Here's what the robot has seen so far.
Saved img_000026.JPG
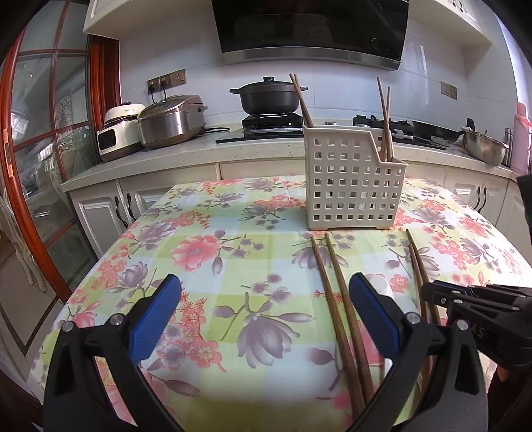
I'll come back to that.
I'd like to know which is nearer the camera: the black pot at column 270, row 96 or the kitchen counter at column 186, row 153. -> kitchen counter
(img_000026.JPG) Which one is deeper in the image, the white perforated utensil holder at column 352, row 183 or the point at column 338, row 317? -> white perforated utensil holder at column 352, row 183
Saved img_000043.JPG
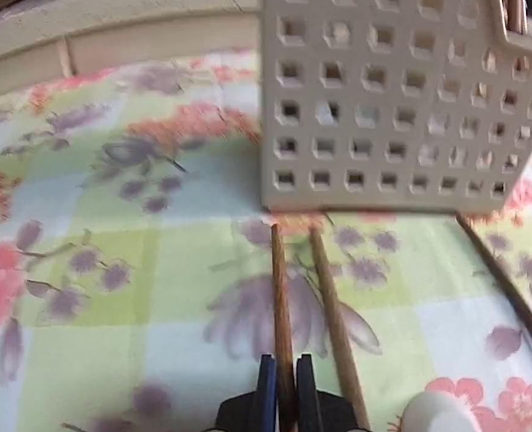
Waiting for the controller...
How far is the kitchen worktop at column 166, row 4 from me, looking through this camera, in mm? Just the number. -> 329
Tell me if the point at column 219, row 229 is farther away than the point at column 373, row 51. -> yes
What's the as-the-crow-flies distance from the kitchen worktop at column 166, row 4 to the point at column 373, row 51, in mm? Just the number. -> 282
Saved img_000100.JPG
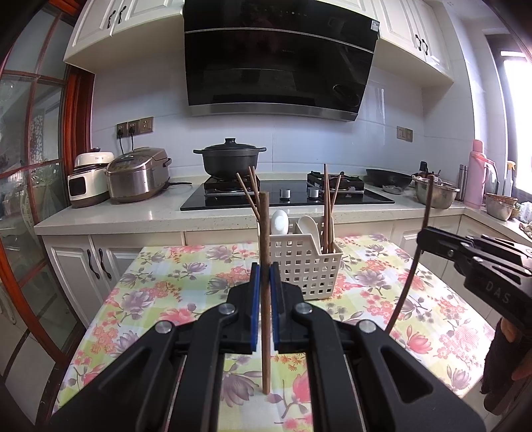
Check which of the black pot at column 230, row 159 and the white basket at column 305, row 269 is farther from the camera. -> black pot
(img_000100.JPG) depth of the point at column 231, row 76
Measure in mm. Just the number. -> 777
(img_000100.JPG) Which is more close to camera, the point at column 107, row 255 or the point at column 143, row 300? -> point at column 143, row 300
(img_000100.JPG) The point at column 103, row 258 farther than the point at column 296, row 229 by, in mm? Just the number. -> 180
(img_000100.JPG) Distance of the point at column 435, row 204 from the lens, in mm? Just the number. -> 670
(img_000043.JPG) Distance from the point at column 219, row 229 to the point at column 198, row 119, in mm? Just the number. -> 122
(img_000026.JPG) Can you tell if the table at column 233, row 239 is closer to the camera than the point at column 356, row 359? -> no
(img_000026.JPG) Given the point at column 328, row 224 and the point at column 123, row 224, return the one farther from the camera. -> point at column 123, row 224
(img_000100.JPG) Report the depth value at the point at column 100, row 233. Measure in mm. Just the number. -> 524
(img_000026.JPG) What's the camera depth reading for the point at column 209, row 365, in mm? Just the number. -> 137
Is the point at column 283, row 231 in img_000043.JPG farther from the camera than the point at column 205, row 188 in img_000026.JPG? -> no
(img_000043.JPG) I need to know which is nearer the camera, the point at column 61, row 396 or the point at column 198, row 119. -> point at column 61, row 396
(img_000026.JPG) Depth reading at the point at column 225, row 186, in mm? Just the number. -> 513
